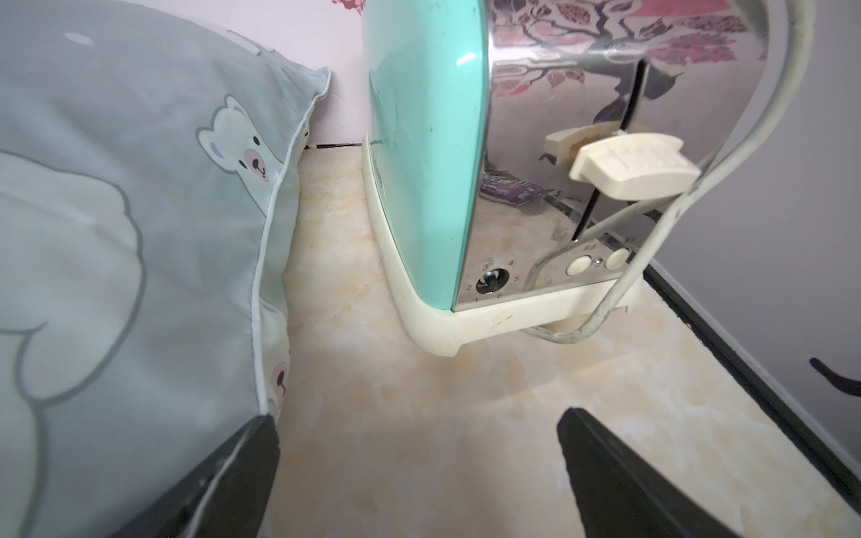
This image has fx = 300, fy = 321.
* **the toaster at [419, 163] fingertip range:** 10.1 cm
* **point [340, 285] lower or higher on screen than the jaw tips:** higher
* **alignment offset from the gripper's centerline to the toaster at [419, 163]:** left: 0.3 cm / up: 6.5 cm
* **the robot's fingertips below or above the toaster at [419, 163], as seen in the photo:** below
